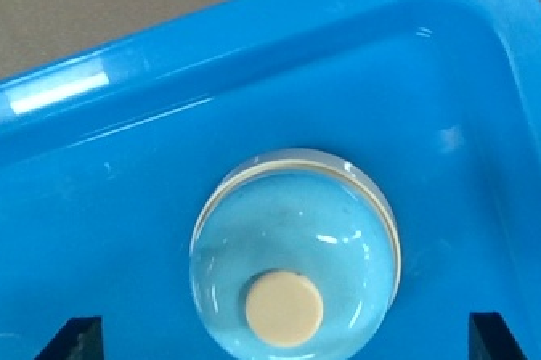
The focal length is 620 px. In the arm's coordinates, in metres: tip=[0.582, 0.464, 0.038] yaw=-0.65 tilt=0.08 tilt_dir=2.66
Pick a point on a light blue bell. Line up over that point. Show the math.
Light blue bell: pixel (296, 262)
Going straight down, the gripper lands at: (285, 325)
Offset right in the picture ~ 0.003 m
Offset up in the picture ~ 0.017 m
Picture right, in the arm's axes = (cos(yaw), sin(yaw)) = (cos(-0.65), sin(-0.65)) = (0.796, -0.605)
Picture up, in the arm's axes = (-sin(yaw), cos(yaw)) = (0.605, 0.796)
Move = offset right * picture right + offset up * picture up = 0.003 * (0.796, -0.605) + 0.017 * (0.605, 0.796) = (0.013, 0.012) m
Target = tip + move = (0.582, 0.464) + (0.013, 0.012) = (0.595, 0.476) m
Length of the move = sqrt(0.013**2 + 0.012**2) = 0.018 m
Already lined up (within 0.02 m)? 0.018 < 0.02, so yes
